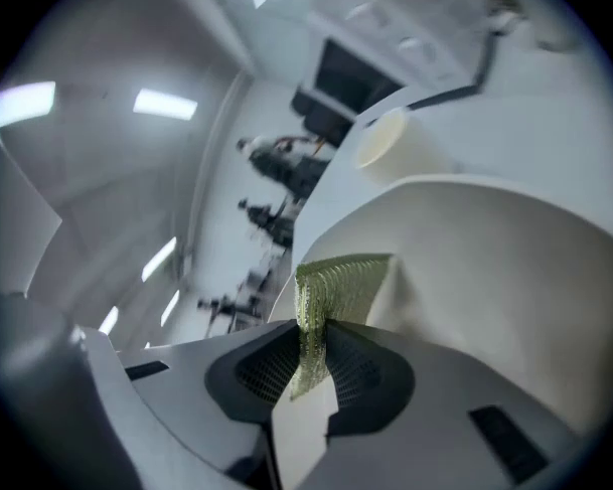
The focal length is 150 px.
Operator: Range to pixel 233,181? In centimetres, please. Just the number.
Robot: 331
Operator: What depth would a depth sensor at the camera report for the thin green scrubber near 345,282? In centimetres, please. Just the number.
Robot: 12
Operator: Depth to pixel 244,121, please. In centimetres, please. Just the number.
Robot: 261
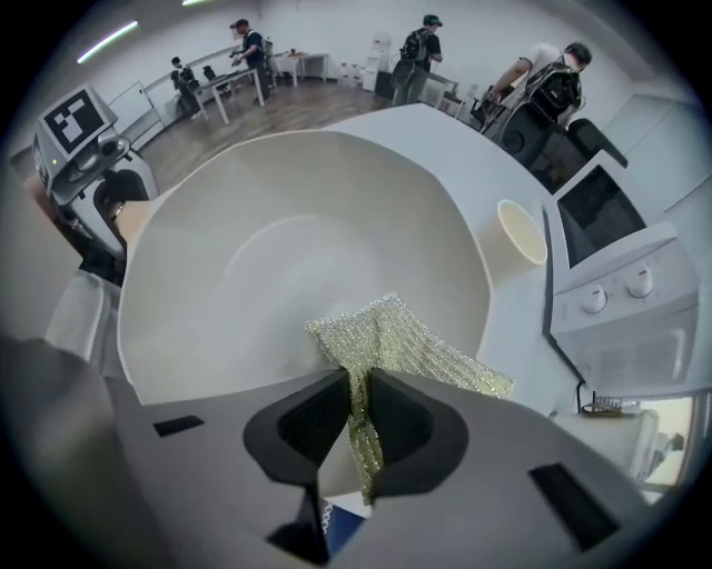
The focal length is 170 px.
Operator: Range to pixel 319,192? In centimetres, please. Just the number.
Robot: 20
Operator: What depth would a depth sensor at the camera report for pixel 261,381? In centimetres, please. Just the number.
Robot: 14
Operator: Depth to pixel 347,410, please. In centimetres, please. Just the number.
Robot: 10
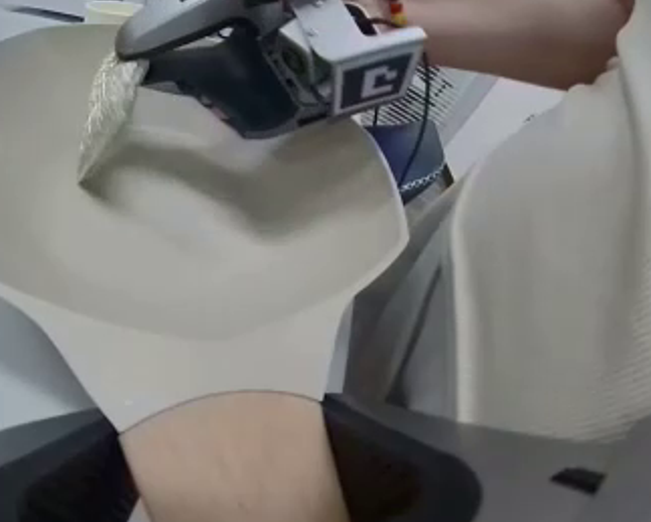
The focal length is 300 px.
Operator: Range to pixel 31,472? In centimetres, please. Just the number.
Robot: 4
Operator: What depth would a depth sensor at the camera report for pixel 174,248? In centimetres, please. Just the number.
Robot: 18
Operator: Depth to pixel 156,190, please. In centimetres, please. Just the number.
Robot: 20
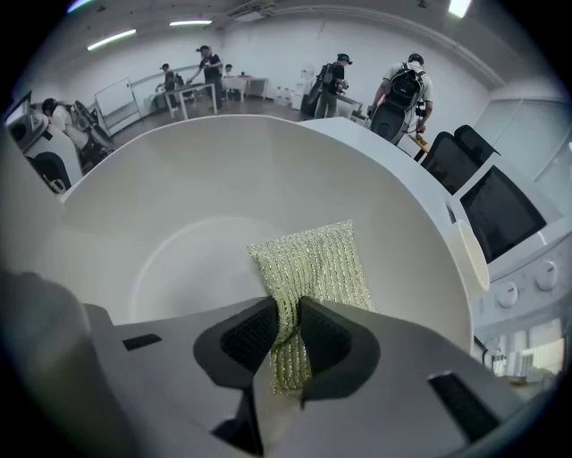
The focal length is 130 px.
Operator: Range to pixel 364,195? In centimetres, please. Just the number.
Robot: 10
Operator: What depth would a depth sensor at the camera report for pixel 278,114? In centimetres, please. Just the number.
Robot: 255
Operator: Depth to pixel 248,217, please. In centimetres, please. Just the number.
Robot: 13
